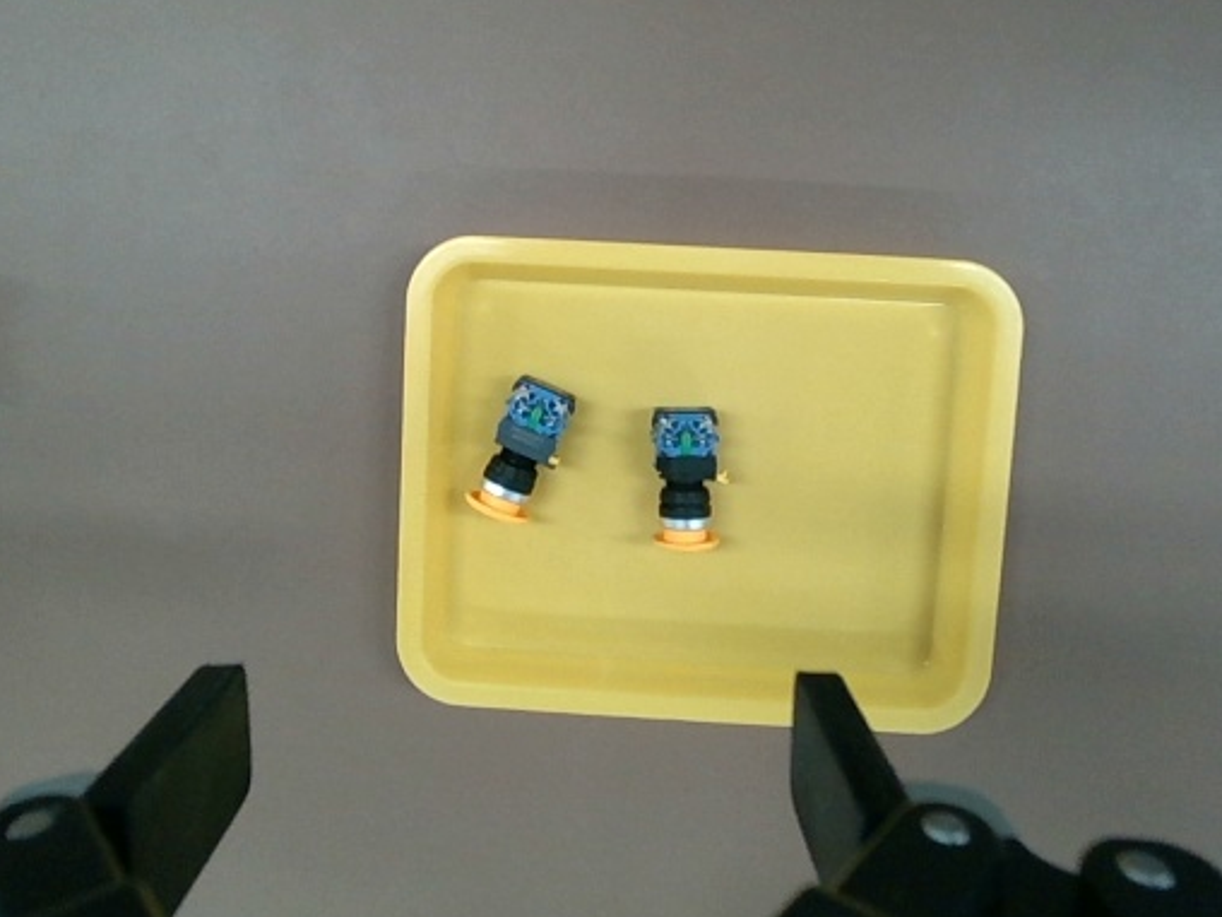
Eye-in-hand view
How far away does the yellow tray near (708, 263) sit from the point where this was shot? Give it in cm.
Answer:
about 50.1 centimetres
Could you tell me whether the yellow tray near (708, 263) would fit into a gap 20 centimetres wide? Reply YES or NO.
Answer:
NO
